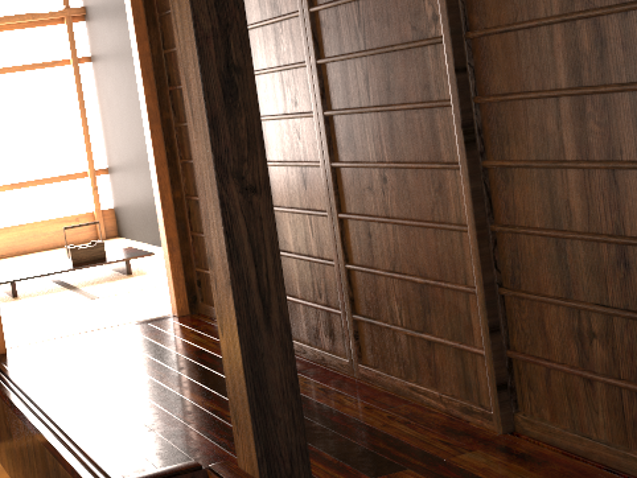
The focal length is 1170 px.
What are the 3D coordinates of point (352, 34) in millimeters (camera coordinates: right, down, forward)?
(116, -706, 4062)

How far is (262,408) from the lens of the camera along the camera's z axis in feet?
7.11

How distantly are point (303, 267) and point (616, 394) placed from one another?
1827 millimetres

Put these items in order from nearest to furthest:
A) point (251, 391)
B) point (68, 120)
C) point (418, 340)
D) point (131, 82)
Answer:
point (251, 391) → point (418, 340) → point (131, 82) → point (68, 120)

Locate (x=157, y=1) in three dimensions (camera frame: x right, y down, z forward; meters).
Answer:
(-0.83, -1.23, 5.98)

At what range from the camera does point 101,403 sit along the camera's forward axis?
459 cm

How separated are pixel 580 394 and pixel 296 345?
5.93 ft

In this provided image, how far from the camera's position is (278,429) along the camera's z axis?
86.0 inches

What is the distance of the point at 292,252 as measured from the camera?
4.87m

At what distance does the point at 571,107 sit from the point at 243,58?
4.30 ft

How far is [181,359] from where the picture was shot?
5179 mm

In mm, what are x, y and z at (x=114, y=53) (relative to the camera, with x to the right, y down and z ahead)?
(-1671, -1524, 9452)

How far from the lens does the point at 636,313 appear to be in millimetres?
3060

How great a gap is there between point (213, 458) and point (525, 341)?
3.39ft

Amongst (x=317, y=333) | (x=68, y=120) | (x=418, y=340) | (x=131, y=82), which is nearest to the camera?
(x=418, y=340)

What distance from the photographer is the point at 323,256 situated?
4620mm

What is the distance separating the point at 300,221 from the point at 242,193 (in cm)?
263

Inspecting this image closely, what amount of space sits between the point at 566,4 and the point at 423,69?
68 cm

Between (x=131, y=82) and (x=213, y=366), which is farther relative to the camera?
(x=131, y=82)

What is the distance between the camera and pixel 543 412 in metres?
3.54

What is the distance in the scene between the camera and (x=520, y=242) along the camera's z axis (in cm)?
348

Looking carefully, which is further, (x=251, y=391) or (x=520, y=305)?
(x=520, y=305)

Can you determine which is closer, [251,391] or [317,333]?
[251,391]
